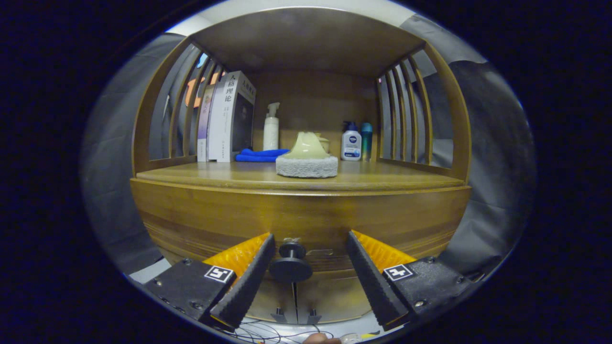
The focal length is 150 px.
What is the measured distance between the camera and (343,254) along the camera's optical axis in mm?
153

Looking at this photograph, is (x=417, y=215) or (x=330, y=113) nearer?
(x=417, y=215)

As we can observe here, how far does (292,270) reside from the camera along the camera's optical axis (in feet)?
0.34

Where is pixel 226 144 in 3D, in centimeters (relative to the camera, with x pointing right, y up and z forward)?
(-21.2, 8.5, 34.0)

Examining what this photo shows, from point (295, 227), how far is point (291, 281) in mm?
64

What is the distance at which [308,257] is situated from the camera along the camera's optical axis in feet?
0.49

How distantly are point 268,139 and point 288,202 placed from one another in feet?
1.28

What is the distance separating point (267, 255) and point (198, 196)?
0.334ft

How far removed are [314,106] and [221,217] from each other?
0.54m

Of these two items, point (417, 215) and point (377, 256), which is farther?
point (417, 215)

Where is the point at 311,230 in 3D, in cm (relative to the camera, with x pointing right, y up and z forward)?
(0.1, -6.4, 14.5)

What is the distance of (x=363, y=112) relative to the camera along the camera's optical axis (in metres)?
0.54

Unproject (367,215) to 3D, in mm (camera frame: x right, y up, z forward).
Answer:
(59, -49, 145)

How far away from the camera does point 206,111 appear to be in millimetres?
308

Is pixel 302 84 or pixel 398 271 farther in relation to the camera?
pixel 302 84

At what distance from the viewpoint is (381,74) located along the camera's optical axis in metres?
0.39

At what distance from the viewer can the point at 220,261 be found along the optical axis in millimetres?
80

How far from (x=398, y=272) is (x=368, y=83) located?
67.3cm

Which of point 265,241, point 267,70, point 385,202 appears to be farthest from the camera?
point 267,70

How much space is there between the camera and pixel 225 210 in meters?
0.14

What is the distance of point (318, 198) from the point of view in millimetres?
139

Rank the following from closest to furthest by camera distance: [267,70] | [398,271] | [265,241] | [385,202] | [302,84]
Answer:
1. [398,271]
2. [265,241]
3. [385,202]
4. [267,70]
5. [302,84]

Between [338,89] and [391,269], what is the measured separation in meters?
0.65
